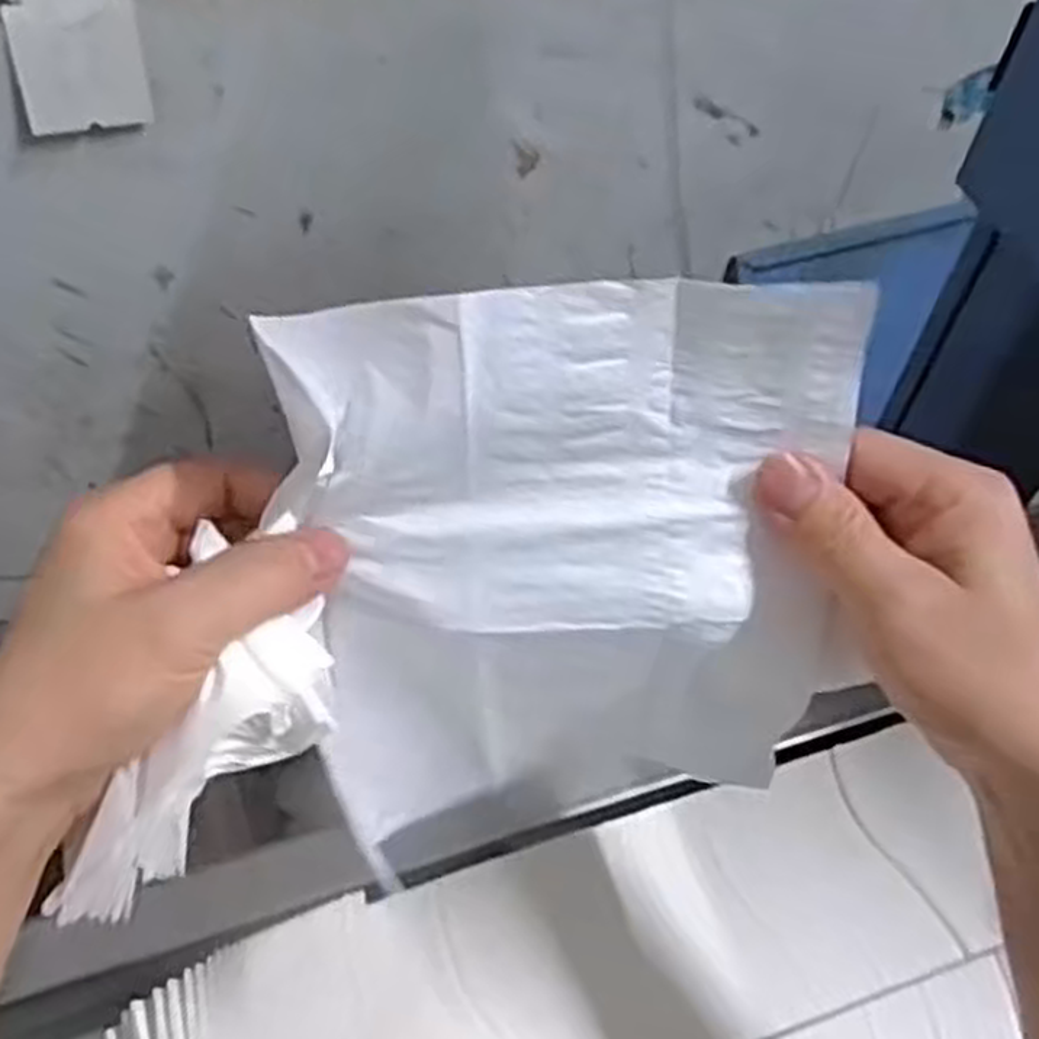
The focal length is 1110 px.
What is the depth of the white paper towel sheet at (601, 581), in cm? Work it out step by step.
Opposite edges: (250, 318), (874, 318)
Real span: about 20.1 cm
Span in pixels = 874 - 250 = 624 px
Distance = focal length * real span / span in pixels = 1110 * 20.1 / 624 = 35.8 cm
